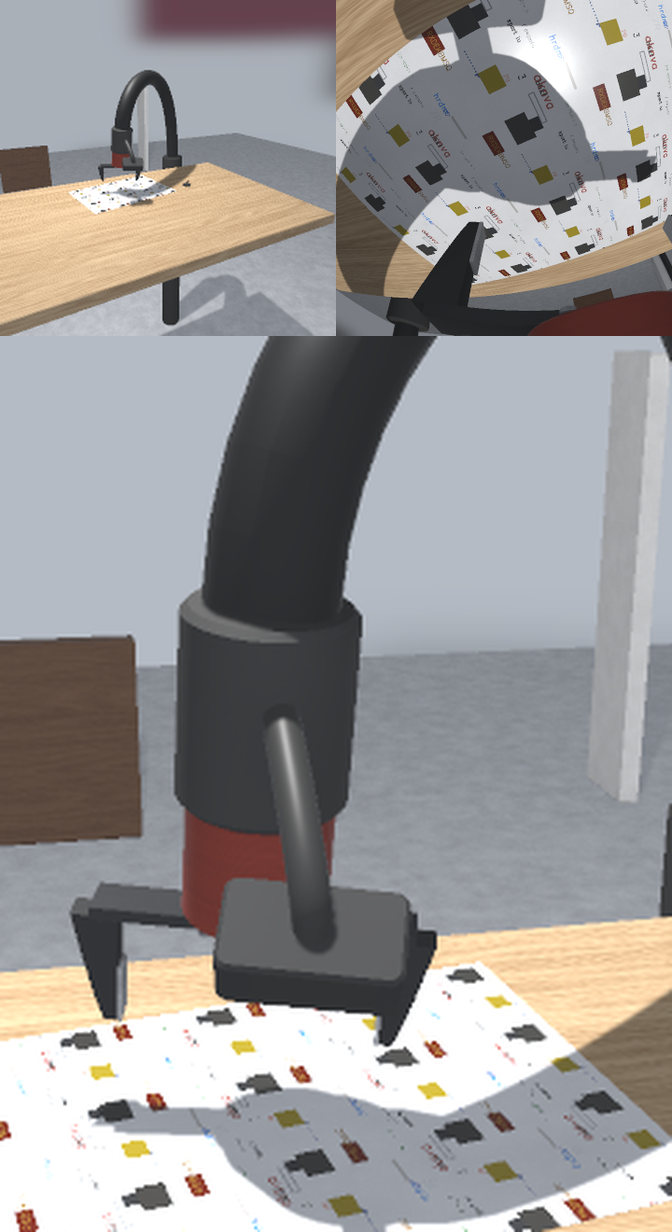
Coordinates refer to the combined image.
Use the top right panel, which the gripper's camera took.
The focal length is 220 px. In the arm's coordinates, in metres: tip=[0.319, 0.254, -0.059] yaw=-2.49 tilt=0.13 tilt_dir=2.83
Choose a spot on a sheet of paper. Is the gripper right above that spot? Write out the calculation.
Sheet of paper: at (540, 127)
Where the gripper would land: (568, 184)
Offset right in the image ≈ -0.020 m
Offset up in the image ≈ 0.040 m
Image right, in the arm's axes = (cos(yaw), sin(yaw)) = (cos(-2.49), sin(-2.49)) = (-0.795, -0.606)
Image up, in the arm's axes = (-sin(yaw), cos(yaw)) = (0.606, -0.795)
Move = offset right × image right + offset up × image up = -0.020 × (-0.795, -0.606) + 0.040 × (0.606, -0.795) = (0.040, -0.020) m
Target = tip + move = (0.319, 0.254) + (0.040, -0.020) = (0.359, 0.234) m
Length of the move = √(0.040² + (-0.020)²) = 0.045 m
Lined up (within 0.02 m)? 0.045 ≥ 0.02, so no
